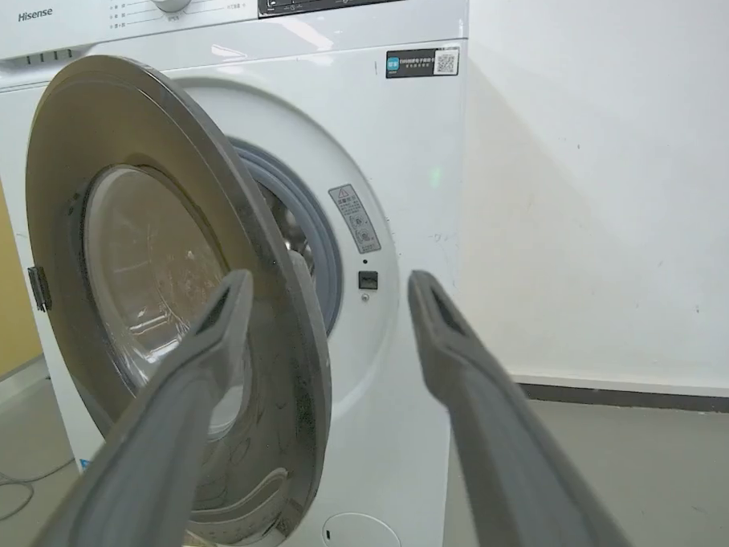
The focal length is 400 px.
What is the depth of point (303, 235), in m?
0.467
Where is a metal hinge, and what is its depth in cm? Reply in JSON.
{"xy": [37, 276], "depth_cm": 51.6}
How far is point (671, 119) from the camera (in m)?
0.731
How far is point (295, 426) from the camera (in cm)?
26.6
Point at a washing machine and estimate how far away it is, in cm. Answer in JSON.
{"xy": [226, 108], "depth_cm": 44.4}
